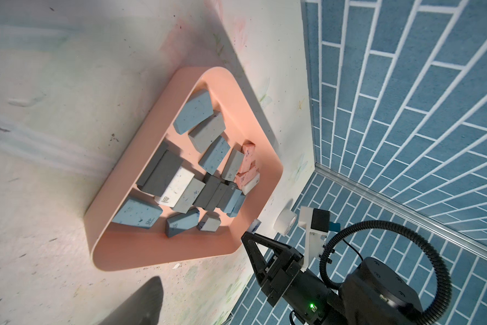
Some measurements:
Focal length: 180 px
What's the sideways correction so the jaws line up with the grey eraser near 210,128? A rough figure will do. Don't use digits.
five centimetres to the left
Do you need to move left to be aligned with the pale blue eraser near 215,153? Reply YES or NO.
YES
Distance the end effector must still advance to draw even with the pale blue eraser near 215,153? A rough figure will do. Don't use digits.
sixteen centimetres
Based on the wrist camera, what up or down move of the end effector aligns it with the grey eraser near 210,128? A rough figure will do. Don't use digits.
four centimetres up
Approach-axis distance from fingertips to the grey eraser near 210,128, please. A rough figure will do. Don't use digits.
fifteen centimetres
